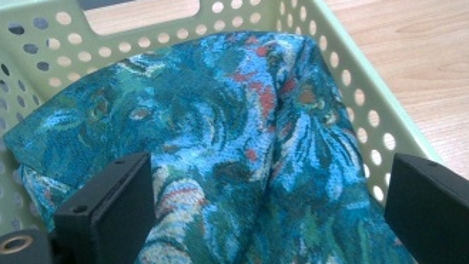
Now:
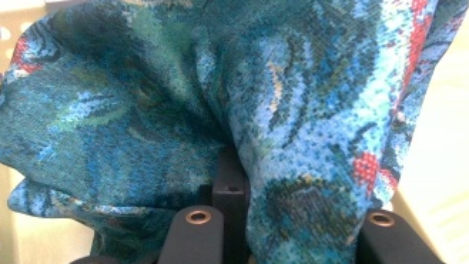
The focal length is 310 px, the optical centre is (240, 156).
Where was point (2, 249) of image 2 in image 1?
hidden
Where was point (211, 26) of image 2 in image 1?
moved
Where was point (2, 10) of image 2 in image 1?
[40, 2]
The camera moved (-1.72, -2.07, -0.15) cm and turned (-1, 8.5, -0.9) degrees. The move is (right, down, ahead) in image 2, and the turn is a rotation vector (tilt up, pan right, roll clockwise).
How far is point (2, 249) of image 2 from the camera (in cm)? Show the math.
In image 1: hidden, so can't triangulate
Depth by eye ≈ 17.0 cm
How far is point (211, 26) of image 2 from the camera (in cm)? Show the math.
In image 1: it moved, so can't triangulate
Depth by eye ≈ 9.0 cm
